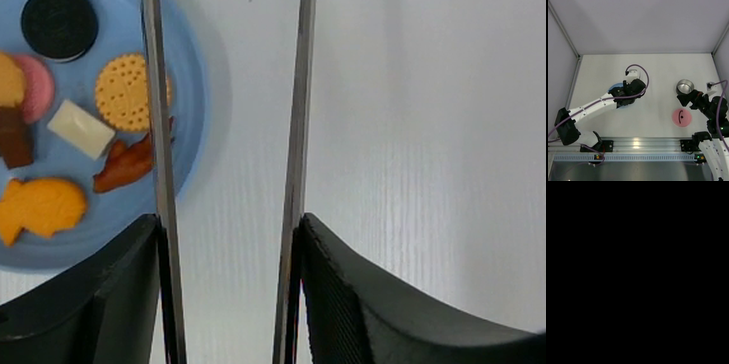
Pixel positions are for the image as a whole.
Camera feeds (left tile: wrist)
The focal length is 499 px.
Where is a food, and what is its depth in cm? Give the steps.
Location: (37, 208)
Edge pixels: (27, 181), (38, 234)
Span in the image = sqrt((38 - 27)**2 + (234 - 181)**2) = 54 px
True span ~ 3.3 cm
Depth = focal length * true span / span in the image = 499 * 3.3 / 54 = 30.5 cm
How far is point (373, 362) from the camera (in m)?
0.071
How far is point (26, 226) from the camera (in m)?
0.298
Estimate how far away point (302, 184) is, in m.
0.318
